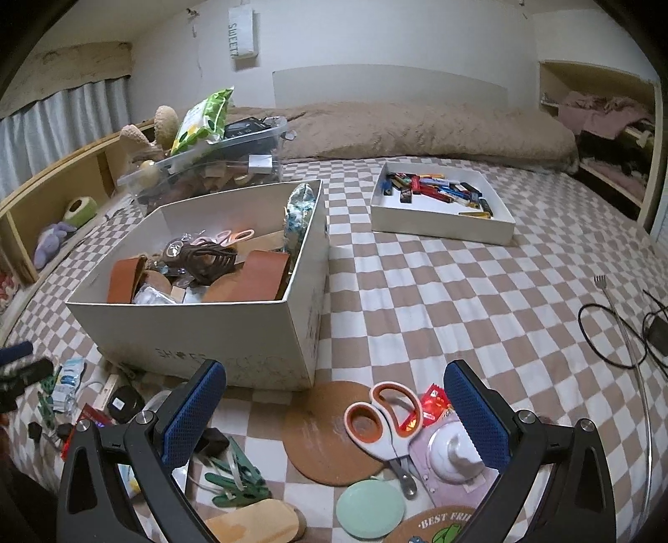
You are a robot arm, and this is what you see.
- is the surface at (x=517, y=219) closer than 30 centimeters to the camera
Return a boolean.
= false
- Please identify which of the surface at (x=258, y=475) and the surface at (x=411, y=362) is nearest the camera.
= surface at (x=258, y=475)
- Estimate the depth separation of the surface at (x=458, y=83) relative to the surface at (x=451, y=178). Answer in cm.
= 22.4
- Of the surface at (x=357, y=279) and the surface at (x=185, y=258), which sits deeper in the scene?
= surface at (x=357, y=279)
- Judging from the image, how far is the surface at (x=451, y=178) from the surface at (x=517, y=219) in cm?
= 22.2
